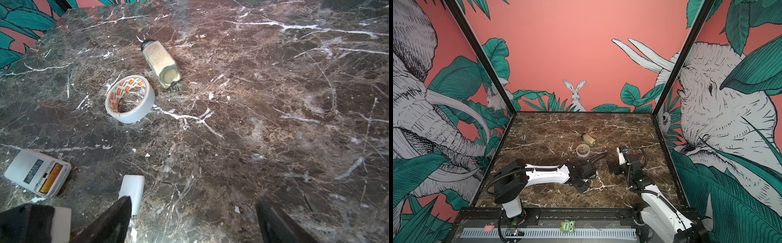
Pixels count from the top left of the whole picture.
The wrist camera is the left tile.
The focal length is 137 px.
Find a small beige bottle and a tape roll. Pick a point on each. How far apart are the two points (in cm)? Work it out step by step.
Small beige bottle: pixel (161, 61), depth ≈ 24.5 cm
Tape roll: pixel (129, 99), depth ≈ 28.4 cm
Gap across the image ≈ 9.5 cm
Depth gap = 28.4 − 24.5 = 3.9 cm
Straight-line distance = √(gap across the image² + depth gap²) = √(9.5² + 3.9²) = 10.3 cm
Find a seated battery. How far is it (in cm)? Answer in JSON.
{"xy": [51, 176], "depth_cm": 22.9}
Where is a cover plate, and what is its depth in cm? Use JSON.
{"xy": [132, 189], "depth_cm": 19.9}
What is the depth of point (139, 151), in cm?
22.9
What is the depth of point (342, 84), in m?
0.204
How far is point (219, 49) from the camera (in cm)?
28.8
